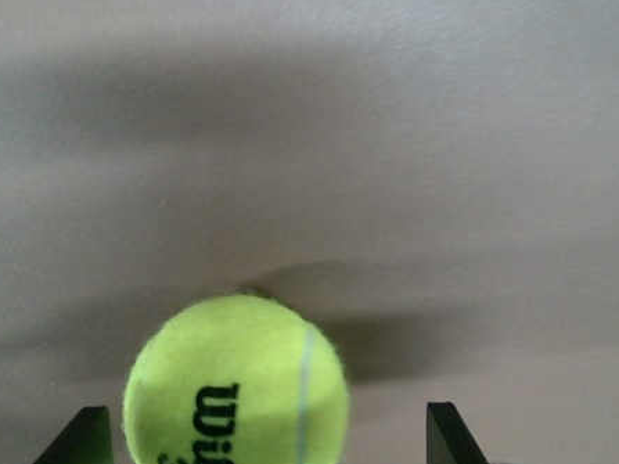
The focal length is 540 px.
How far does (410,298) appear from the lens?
0.614 feet

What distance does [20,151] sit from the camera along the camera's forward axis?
0.170m

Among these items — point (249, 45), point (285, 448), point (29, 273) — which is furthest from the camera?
point (29, 273)

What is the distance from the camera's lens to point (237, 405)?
138 mm

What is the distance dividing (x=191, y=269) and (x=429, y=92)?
97 millimetres

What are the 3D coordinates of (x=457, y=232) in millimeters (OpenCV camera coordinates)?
(49, 0, 179)

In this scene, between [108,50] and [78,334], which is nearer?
[108,50]

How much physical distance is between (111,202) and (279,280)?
6.1cm

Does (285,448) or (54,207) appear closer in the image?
(285,448)

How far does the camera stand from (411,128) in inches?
6.65

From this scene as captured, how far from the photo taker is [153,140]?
6.67 inches

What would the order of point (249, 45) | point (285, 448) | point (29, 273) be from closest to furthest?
point (285, 448), point (249, 45), point (29, 273)

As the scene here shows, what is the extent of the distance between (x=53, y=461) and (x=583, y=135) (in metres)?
0.174

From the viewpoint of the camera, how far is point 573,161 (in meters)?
0.172

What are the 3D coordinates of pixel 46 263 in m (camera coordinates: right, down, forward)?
(-0.090, 0.011, 0.182)

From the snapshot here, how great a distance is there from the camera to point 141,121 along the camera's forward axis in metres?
0.168

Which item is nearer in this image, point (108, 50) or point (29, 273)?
point (108, 50)

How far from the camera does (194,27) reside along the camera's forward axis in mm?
159

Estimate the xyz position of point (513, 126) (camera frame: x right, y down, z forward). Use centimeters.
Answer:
(6.4, -3.3, 16.9)

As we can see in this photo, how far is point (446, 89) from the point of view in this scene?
0.165 m

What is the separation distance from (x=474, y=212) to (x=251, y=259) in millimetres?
76

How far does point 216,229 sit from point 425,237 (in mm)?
70

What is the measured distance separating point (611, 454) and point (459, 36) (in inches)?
6.63
